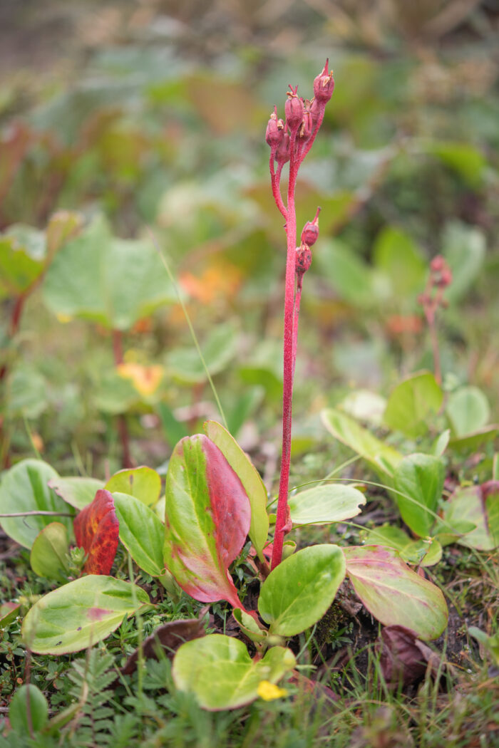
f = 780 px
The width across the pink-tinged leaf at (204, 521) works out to 2.3 cm.
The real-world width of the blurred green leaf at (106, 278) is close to 5.9 cm.
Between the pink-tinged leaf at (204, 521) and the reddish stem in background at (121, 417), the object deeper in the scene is the reddish stem in background.
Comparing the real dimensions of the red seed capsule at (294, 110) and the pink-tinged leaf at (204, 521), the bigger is the pink-tinged leaf.
